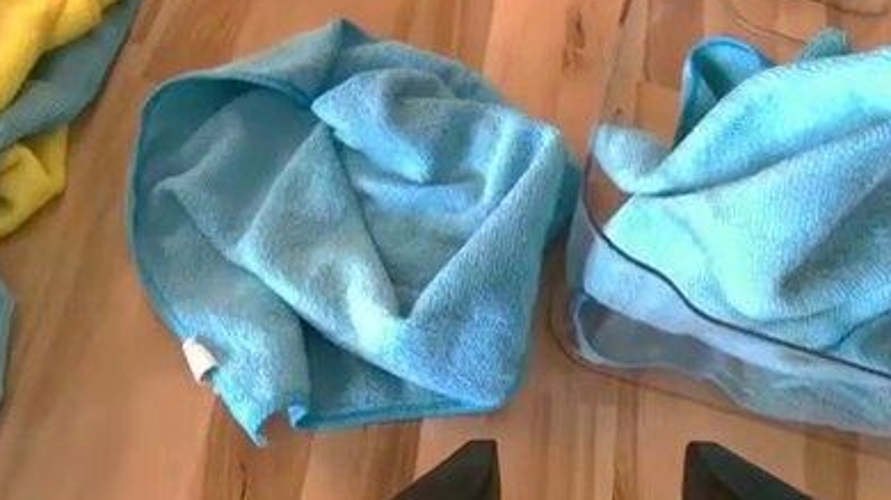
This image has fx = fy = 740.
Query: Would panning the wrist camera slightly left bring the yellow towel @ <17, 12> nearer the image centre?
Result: Yes.
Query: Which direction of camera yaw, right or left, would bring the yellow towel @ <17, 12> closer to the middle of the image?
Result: Left.
